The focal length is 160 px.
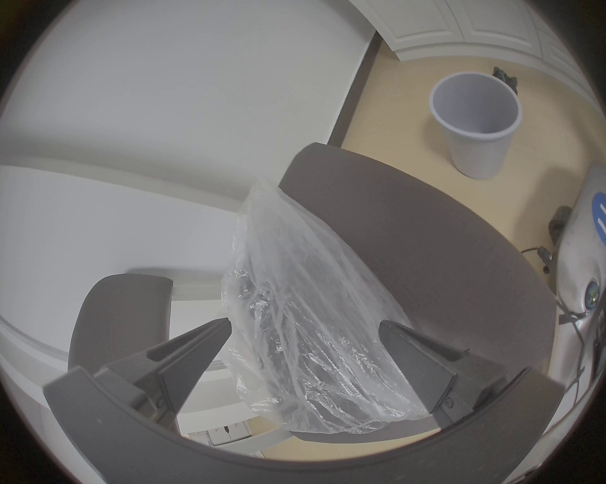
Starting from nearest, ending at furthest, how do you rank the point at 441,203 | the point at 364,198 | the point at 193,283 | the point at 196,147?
the point at 441,203 → the point at 364,198 → the point at 193,283 → the point at 196,147

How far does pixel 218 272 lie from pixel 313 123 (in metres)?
0.73

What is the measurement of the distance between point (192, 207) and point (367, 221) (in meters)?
0.34

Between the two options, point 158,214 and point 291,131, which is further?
point 291,131

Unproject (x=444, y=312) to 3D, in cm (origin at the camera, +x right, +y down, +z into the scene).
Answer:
(9.5, 4.7, 8.3)

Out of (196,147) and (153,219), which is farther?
(196,147)

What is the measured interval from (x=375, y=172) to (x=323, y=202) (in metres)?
0.07

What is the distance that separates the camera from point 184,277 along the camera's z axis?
0.35m

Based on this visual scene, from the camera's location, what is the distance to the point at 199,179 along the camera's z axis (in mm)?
507

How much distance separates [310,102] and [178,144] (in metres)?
0.58

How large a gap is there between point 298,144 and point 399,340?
77.4 centimetres

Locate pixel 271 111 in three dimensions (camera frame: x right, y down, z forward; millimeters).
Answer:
(-126, -524, 539)

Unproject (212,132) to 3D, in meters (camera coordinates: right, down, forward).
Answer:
(-0.318, -0.389, 0.463)

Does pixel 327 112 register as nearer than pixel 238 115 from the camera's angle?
No

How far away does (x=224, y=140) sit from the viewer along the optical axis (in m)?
0.50

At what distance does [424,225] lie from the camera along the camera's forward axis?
10.6cm

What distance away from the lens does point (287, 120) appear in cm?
59.0

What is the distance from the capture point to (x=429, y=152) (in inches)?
17.48

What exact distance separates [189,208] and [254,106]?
49.1cm

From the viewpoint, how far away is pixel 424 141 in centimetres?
45.6

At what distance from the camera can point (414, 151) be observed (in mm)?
487

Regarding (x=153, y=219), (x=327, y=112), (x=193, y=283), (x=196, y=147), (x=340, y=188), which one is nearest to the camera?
(x=340, y=188)

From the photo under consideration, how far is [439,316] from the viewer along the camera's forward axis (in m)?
0.09
